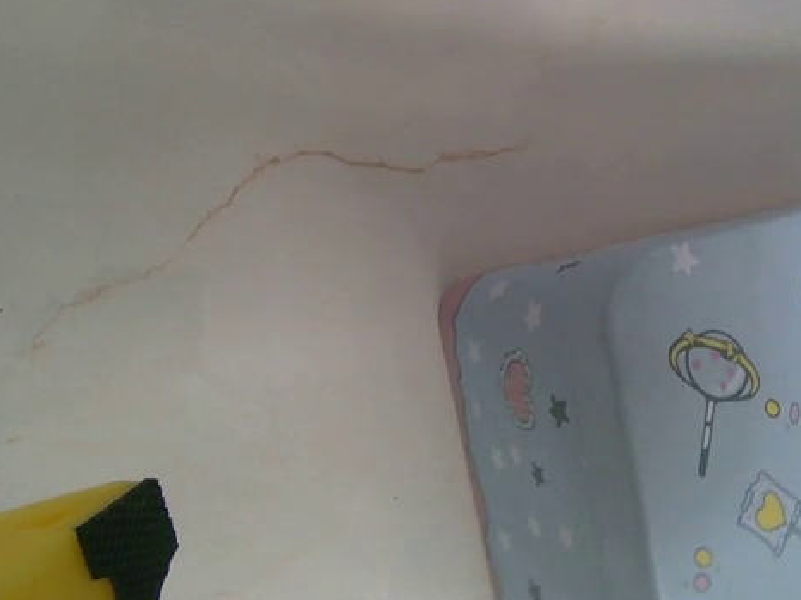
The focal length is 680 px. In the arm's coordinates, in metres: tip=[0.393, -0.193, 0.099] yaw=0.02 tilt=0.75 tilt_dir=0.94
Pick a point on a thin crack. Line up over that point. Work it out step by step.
Thin crack: at (446, 159)
Spot straight below the gripper: (335, 444)
Offset right in the image ≈ 0.027 m
Offset up in the image ≈ 0.074 m
Image right, in the arm's axes = (cos(yaw), sin(yaw)) = (cos(0.02), sin(0.02)) = (1.000, 0.020)
Image up, in the arm's axes = (-sin(yaw), cos(yaw)) = (-0.020, 1.000)
Move = offset right * image right + offset up * image up = 0.027 * (1.000, 0.020) + 0.074 * (-0.020, 1.000) = (0.026, 0.075) m
Target = tip + move = (0.393, -0.193) + (0.026, 0.075) = (0.419, -0.118) m
Length of the move = sqrt(0.026^2 + 0.075^2) = 0.079 m
Lined up before moving (within 0.02 m)? 0.079 >= 0.02, so no
